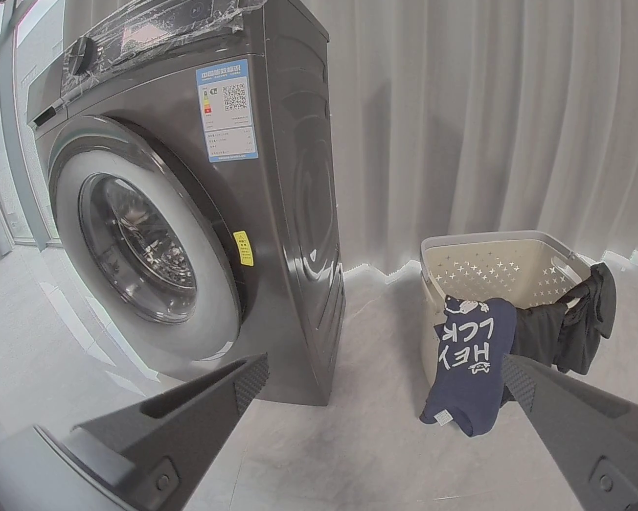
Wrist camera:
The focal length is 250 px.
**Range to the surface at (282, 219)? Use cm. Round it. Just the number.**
34

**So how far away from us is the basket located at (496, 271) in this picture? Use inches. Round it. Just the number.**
23

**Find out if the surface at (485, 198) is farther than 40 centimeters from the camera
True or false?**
true

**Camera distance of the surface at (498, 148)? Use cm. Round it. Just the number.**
66

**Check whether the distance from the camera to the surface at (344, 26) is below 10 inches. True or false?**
false

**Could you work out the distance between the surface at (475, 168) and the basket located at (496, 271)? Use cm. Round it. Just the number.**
36

